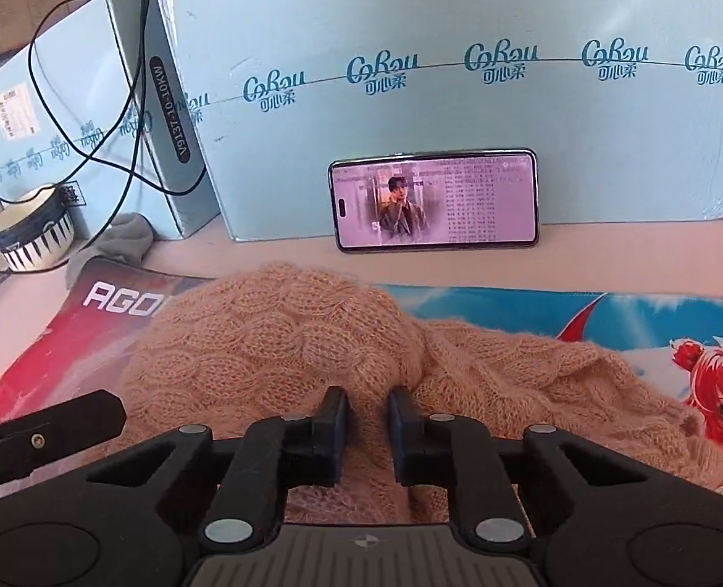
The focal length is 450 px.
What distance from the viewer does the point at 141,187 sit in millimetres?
442

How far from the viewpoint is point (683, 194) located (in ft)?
1.03

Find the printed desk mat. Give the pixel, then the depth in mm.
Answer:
[595, 315], 262 mm

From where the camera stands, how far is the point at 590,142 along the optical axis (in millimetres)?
308

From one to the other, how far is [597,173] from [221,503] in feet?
1.17

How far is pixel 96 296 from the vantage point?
38.9cm

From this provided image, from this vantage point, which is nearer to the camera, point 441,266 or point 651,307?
point 651,307

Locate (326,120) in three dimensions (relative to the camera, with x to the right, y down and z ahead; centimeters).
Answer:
(-2.8, -13.5, 34.2)

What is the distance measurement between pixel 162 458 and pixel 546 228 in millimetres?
348

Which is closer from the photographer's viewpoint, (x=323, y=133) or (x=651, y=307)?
(x=651, y=307)

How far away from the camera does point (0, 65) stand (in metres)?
1.47

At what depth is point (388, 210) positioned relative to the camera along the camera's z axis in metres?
0.36

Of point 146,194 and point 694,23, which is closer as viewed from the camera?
point 694,23

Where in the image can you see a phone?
[434,200]

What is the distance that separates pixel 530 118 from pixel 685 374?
21.0 centimetres

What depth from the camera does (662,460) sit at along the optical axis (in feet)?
0.45

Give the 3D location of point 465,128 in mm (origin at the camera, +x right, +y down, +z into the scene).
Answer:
(78, -123, 324)

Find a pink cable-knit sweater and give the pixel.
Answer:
[280, 352]

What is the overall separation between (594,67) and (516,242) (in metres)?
0.15

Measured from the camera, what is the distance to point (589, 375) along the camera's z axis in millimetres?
195
